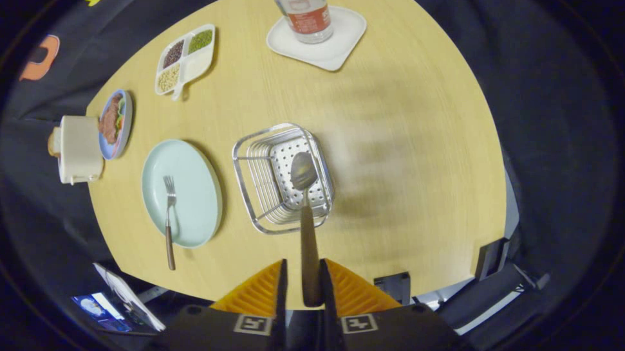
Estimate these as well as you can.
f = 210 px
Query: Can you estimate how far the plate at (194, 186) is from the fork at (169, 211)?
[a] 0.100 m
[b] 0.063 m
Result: a
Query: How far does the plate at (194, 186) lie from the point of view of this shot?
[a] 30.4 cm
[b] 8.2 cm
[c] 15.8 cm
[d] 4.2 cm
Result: a
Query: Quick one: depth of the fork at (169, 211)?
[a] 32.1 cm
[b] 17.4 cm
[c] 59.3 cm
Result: a
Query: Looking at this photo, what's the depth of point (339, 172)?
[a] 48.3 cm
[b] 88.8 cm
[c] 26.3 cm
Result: c
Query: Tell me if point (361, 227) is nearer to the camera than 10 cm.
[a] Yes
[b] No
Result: b
